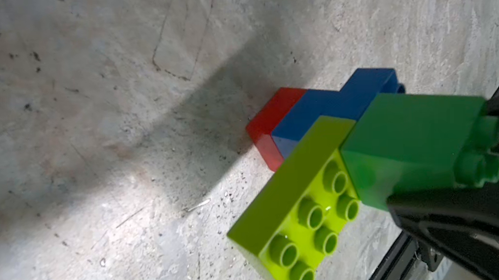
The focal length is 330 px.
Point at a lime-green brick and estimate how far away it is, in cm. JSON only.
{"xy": [284, 232], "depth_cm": 11.8}
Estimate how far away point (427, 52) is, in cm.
27.3
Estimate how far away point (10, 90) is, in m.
0.11
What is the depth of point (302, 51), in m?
0.19
